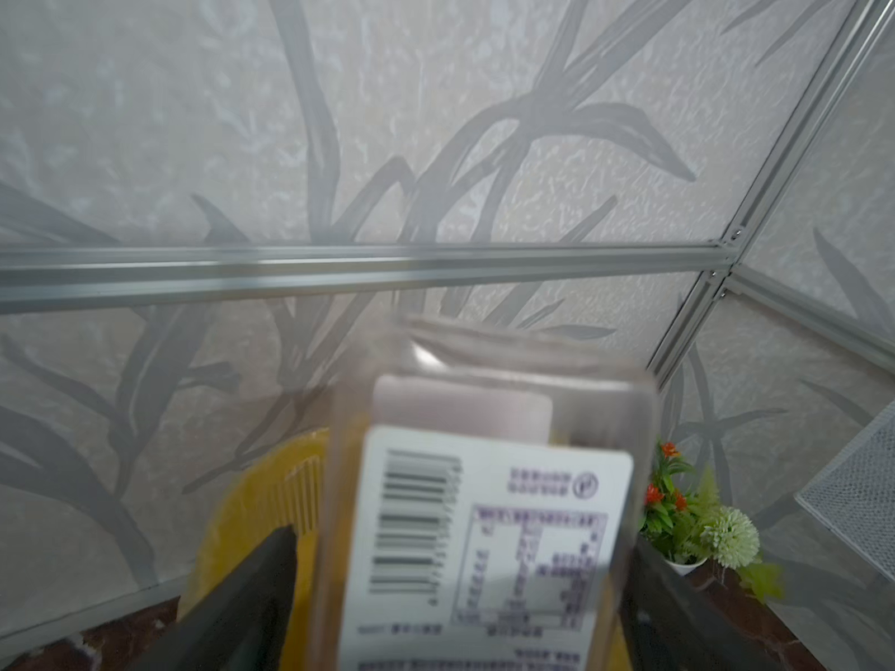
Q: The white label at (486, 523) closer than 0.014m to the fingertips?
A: No
